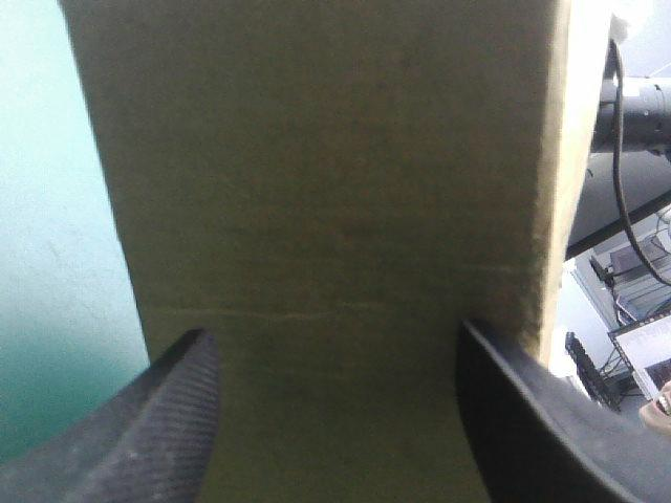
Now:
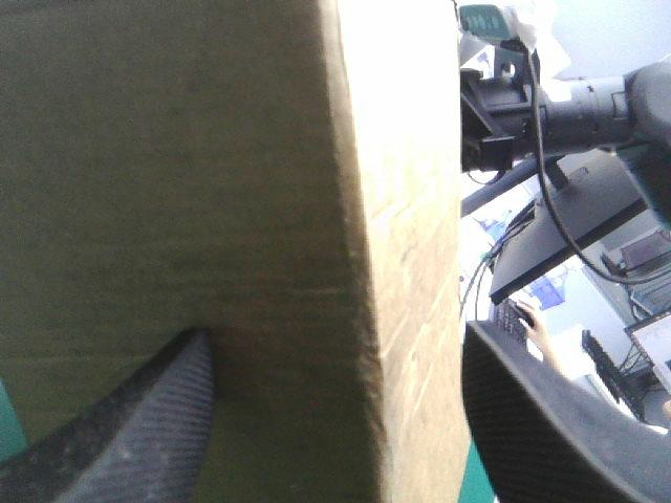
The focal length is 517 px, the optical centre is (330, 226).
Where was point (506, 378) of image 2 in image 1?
on the gripper
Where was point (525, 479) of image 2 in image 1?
on the gripper
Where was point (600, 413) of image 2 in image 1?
on the gripper
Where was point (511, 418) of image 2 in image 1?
on the gripper
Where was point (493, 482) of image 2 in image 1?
on the gripper
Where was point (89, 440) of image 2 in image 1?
on the gripper
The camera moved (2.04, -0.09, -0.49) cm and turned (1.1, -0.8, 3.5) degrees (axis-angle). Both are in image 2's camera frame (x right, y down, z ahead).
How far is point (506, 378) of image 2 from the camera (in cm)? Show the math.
Match in image 1: it moves with the camera, so can't triangulate
Depth by eye ≈ 9.2 cm
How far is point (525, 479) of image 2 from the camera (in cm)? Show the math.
Match in image 1: it moves with the camera, so can't triangulate
Depth by eye ≈ 8.7 cm
